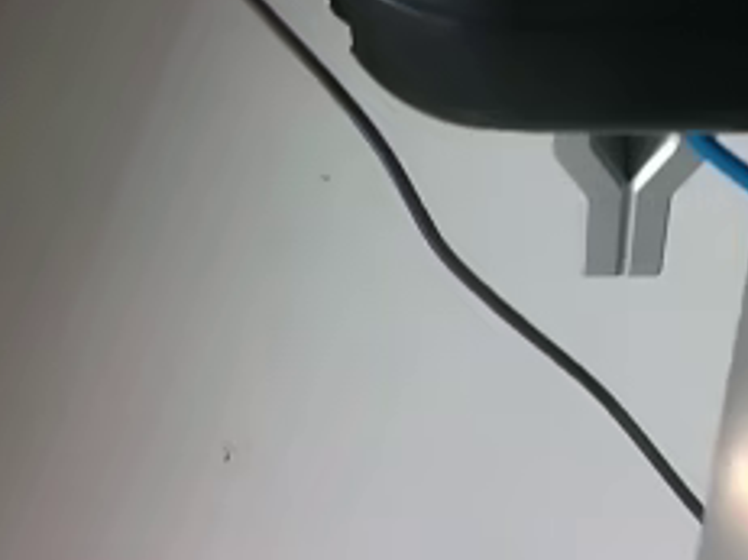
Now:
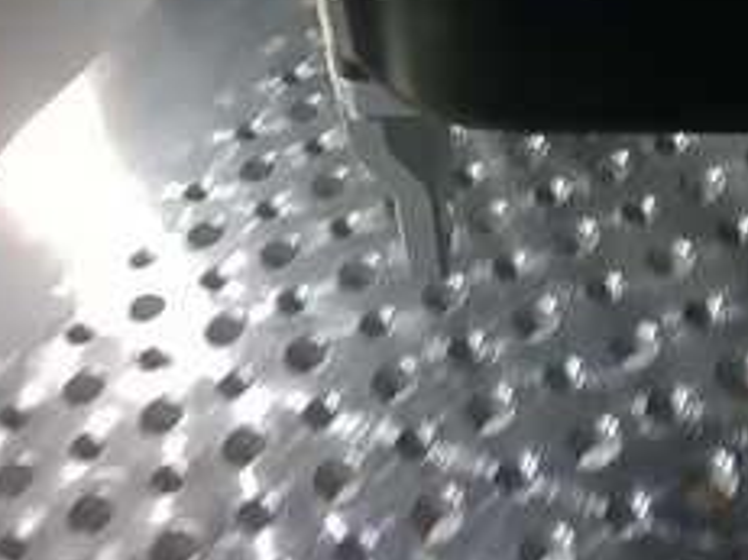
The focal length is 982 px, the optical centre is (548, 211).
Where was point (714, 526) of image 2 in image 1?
out of view
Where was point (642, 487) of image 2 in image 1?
out of view
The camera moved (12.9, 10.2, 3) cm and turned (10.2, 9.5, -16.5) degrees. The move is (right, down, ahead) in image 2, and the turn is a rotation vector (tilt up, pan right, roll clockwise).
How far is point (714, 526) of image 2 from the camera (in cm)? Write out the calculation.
In image 1: out of view, so can't triangulate
Estimated depth ≈ 15.5 cm
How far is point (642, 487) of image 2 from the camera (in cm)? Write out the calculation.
In image 1: out of view, so can't triangulate
Estimated depth ≈ 16.1 cm
